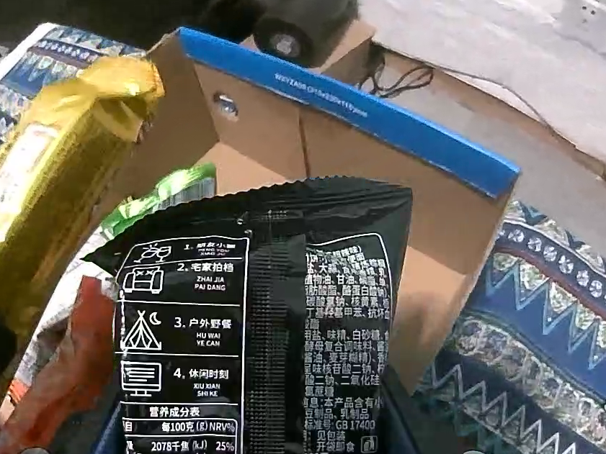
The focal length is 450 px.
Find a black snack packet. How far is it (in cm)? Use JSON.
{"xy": [255, 302], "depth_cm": 9.7}
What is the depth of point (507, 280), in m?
0.25
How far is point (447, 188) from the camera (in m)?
0.21
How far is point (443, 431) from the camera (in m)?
0.08
